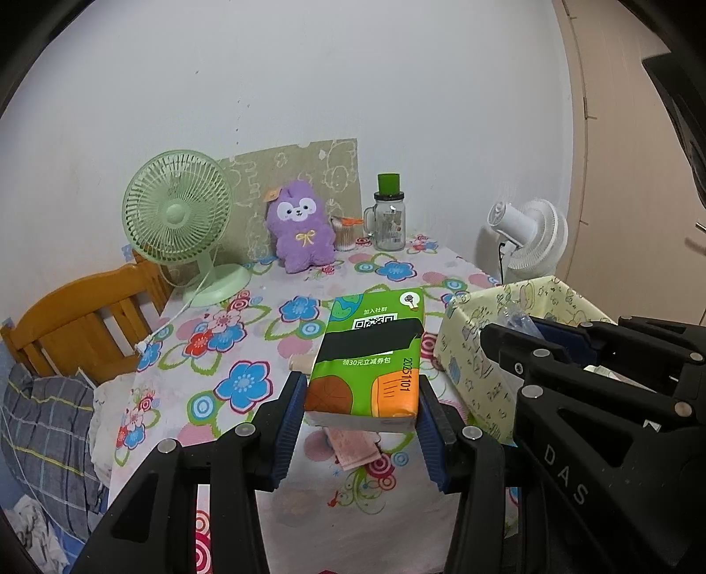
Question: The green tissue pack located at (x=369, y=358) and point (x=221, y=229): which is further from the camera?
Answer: Point (x=221, y=229)

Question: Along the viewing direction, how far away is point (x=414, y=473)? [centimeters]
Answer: ~22.3 centimeters

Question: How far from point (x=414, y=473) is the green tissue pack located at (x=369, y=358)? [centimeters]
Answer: ~17.8 centimeters

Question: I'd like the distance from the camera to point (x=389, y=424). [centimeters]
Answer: ~10.4 centimeters

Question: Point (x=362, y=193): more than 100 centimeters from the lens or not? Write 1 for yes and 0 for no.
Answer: 0

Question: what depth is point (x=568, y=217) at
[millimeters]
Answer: ~951 millimeters

